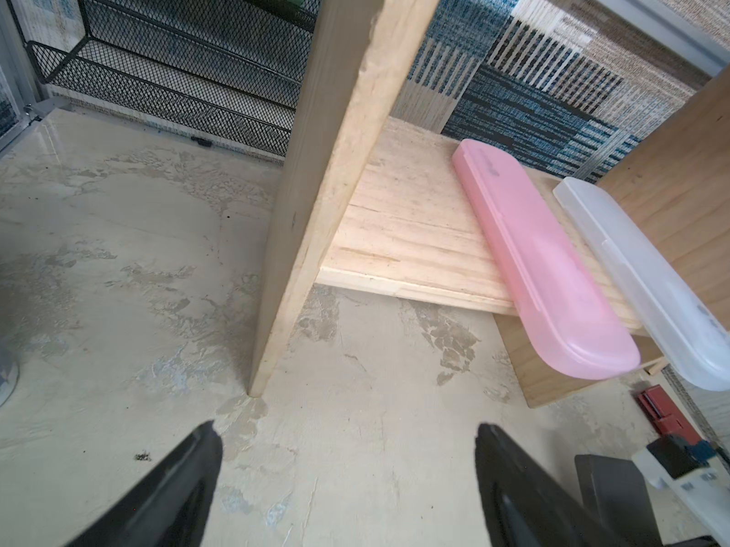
**Depth reading at point <86, 505> in inches? Round it. Reply in plain English.**
Depth: 9 inches.

**Distance between point <516, 518> and point <665, 166> please
(Unit: inches) Round it. Reply in plain English.**
Estimated: 16 inches.

**the camera and point <679, 313> less than 4 inches apart? Answer yes or no.**
No.

**Tell me how far into the scene point <516, 518> sits, measured from the camera. (Unit: inches) Round it. Reply in plain English.**
Estimated at 3 inches.

**Depth estimate for point <327, 314>, please. (Unit: inches) Round it. Reply in plain English.**
The depth is 16 inches.

**Between point <565, 355> and point <327, 314>, what's the distance in inches? Round it. Reply in plain English.**
I get 11 inches.

